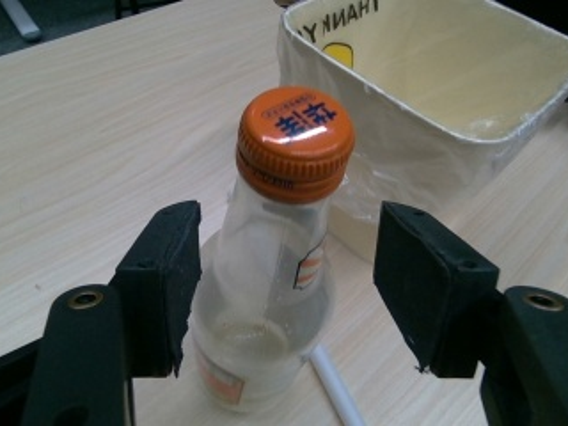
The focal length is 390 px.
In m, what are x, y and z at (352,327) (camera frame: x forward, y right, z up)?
(0.281, 0.049, -0.082)

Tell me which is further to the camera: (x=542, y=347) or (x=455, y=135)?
(x=455, y=135)

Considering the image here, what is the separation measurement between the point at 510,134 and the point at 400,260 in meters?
0.15

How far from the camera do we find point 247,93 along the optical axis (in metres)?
0.42

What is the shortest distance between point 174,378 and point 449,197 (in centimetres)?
20.2

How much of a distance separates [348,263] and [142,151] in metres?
0.21

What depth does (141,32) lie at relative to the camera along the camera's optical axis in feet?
1.54

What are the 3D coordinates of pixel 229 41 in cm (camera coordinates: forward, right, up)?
(47.9, -6.9, 21.5)

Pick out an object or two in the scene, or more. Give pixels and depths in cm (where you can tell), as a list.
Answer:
- container (430, 114)
- bottle (263, 293): 14.6 cm
- orange cap (295, 141): 10.7 cm

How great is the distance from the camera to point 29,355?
6.3 centimetres

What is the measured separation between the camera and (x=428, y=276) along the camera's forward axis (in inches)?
3.20

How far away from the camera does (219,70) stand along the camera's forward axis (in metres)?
0.44

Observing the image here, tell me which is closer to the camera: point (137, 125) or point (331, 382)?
point (331, 382)

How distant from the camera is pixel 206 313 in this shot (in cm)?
16.3

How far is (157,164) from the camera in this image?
347 millimetres

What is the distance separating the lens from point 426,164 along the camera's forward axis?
21.6 centimetres

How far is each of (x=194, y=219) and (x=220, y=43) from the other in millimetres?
438

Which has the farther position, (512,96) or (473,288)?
(512,96)
